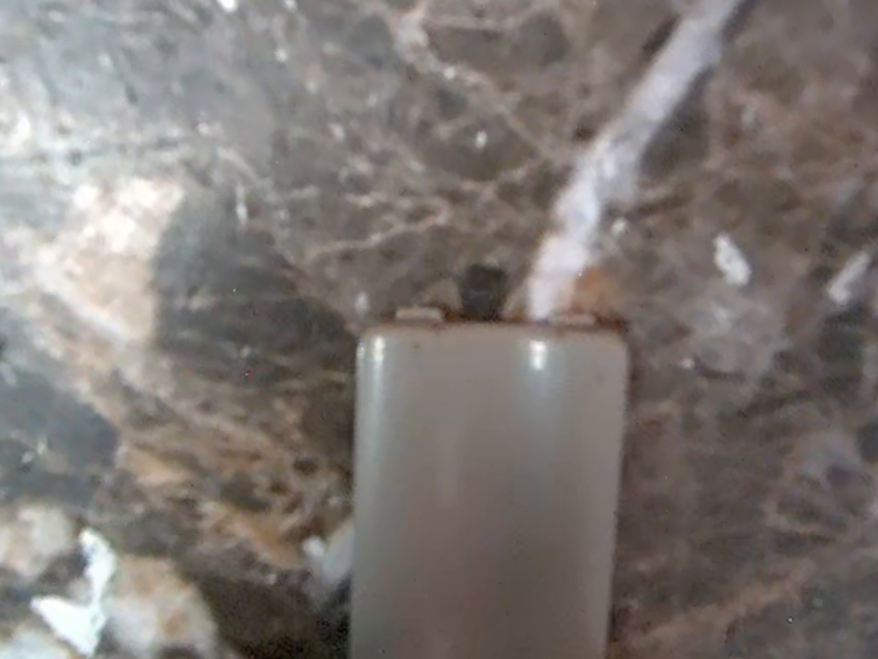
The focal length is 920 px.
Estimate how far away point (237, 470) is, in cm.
8.7
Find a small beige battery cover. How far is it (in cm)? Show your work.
Pixel: (490, 403)
Edges: (351, 610), (607, 622)
Apparent span = √((607 − 351)² + (622 − 610)²) = 256 px
Real span ≈ 2.3 cm
Depth = focal length × real span ÷ apparent span = 920 × 2.3 ÷ 256 = 8.3 cm
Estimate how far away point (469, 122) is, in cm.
7.7
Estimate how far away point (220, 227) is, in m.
0.08
